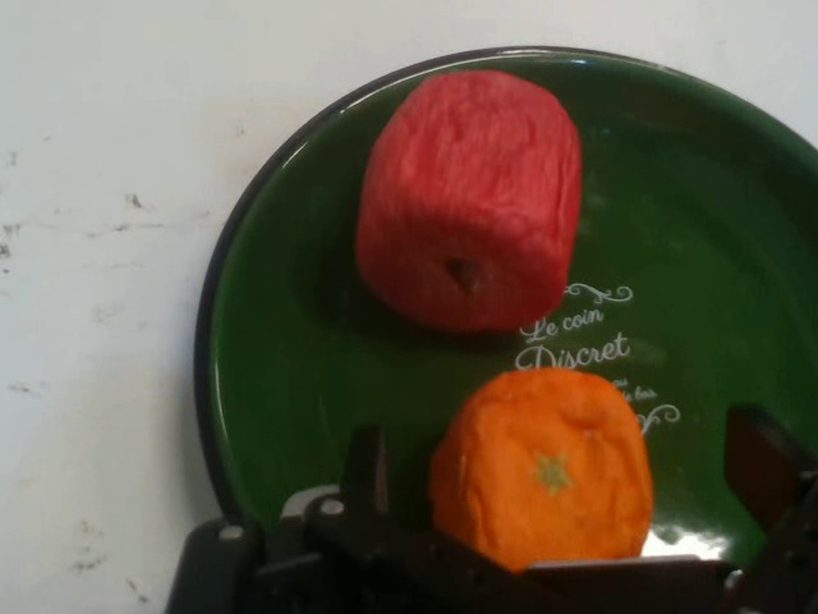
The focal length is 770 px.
<question>Depth to the orange crinkled toy fruit at [543, 467], please. Give it in mm.</question>
<answer>188 mm</answer>
<question>Tell me how far into the scene the red crinkled toy fruit at [467, 197] sits, measured from the camera. Give it in mm.</question>
<answer>206 mm</answer>
<question>In this image, is the red crinkled toy fruit at [467, 197] narrower than 95 mm? (yes/no)</question>
<answer>yes</answer>
<question>How far is the orange crinkled toy fruit at [543, 467] to the red crinkled toy fruit at [467, 197] (mm)?</question>
<answer>73 mm</answer>
